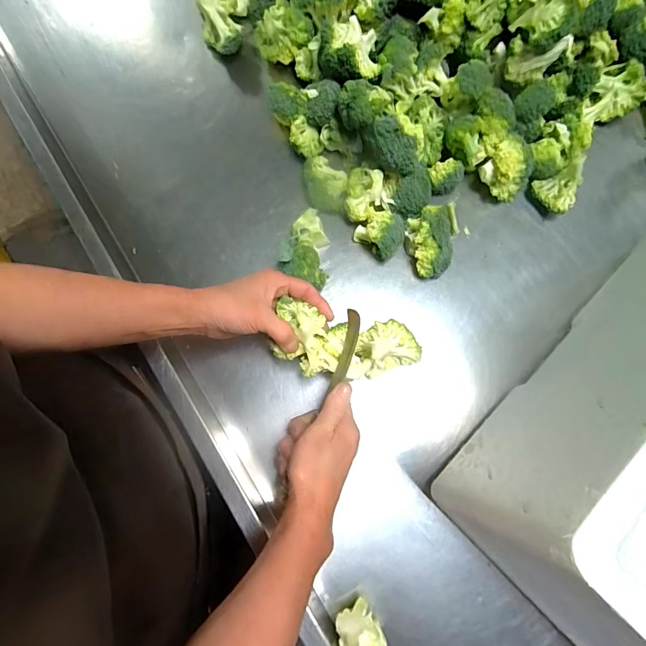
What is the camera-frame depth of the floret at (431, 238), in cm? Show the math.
Opposite edges: (426, 206), (430, 279)
Physical span across the view ≈ 8.7 cm
Apparent span = √((430 − 426)² + (279 − 206)²) = 73 px
Focal length ≈ 400 px
Depth = focal length × physical span ÷ apparent span = 400 × 8.7 ÷ 73 = 47.7 cm
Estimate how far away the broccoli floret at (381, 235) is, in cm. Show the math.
Opposite edges: (400, 216), (372, 253)
Physical span across the view ≈ 5.6 cm
Apparent span = √((400 − 372)² + (253 − 216)²) = 46 px
Depth = focal length × physical span ÷ apparent span = 400 × 5.6 ÷ 46 = 48.7 cm
